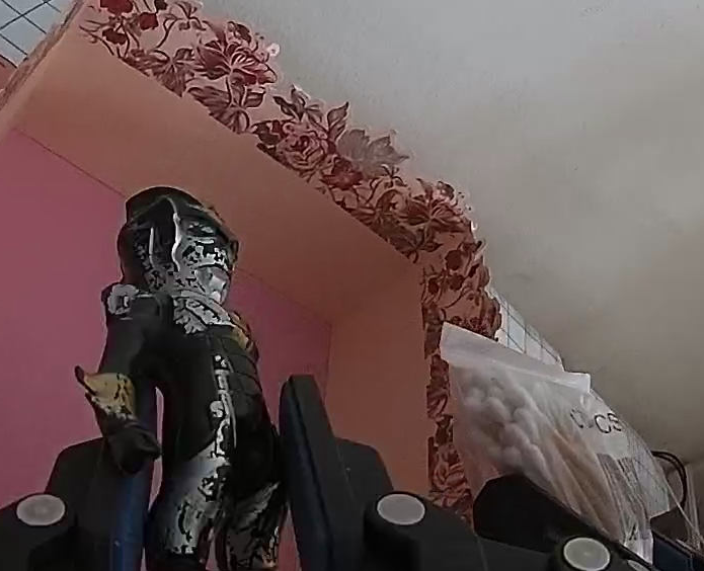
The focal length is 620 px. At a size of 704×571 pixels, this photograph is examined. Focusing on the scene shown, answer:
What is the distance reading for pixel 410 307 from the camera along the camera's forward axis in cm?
33.6

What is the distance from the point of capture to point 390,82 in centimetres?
53.3

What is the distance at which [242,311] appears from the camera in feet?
1.101

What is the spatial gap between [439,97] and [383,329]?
0.278 metres

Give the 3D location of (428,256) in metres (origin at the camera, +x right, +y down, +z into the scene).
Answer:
(0.043, -0.015, 0.341)

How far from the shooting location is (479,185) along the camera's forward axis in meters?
0.592

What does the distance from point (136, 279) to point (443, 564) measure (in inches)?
3.43

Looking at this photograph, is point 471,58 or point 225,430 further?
point 471,58

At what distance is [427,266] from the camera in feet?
1.114

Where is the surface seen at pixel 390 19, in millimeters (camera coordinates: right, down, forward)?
(40, -223, 496)

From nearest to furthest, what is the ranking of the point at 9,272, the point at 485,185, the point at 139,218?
1. the point at 139,218
2. the point at 9,272
3. the point at 485,185

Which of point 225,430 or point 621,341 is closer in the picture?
point 225,430

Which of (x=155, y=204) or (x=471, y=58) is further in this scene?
(x=471, y=58)

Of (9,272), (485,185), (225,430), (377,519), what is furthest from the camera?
(485,185)

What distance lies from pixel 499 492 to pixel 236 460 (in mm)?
76

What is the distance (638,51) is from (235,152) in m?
0.395

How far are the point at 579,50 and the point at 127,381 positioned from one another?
50.7cm

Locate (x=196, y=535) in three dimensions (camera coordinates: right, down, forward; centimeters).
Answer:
(-2.4, 4.2, 9.5)

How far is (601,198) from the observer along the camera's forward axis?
1.916ft

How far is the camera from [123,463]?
0.089m

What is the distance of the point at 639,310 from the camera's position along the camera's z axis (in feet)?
2.180

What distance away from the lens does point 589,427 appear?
0.517ft

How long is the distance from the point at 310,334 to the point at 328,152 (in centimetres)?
11.7
